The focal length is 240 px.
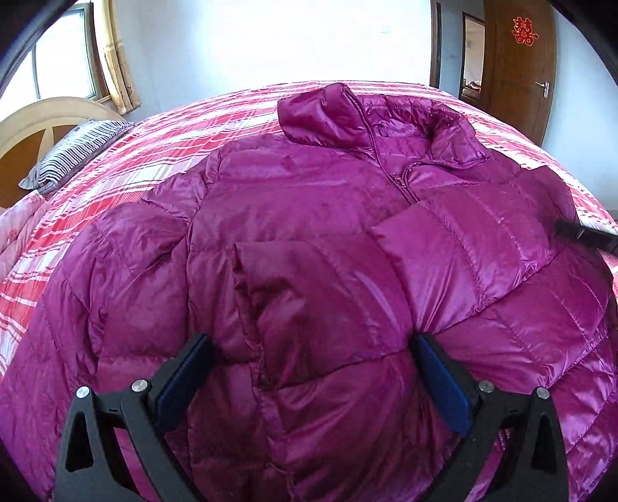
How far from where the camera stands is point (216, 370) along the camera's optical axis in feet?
0.30

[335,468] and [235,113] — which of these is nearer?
[335,468]

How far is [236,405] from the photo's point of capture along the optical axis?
80 millimetres

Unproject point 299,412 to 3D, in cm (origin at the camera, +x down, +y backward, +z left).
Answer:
(5.1, -7.3, 0.4)

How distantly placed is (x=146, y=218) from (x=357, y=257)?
14.8 centimetres

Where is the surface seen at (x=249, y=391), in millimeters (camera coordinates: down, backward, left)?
(50, -83, 24)

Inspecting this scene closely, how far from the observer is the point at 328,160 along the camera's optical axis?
191mm

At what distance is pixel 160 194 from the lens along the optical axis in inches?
6.55

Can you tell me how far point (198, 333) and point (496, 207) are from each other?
0.20 m

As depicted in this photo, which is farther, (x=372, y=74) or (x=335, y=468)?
(x=372, y=74)

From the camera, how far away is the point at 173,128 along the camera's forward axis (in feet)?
1.57

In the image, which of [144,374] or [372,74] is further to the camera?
[372,74]

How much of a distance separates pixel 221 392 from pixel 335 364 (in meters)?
0.05

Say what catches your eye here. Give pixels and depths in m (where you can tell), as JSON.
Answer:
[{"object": "headboard", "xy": [23, 127]}, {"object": "shiny magenta puffer jacket", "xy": [309, 192], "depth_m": 0.157}, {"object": "striped pillow", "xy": [73, 151]}]

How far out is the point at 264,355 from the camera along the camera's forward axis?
0.281 ft

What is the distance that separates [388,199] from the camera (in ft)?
0.51

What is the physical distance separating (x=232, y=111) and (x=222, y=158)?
0.41 m

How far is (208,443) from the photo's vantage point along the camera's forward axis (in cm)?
6.9
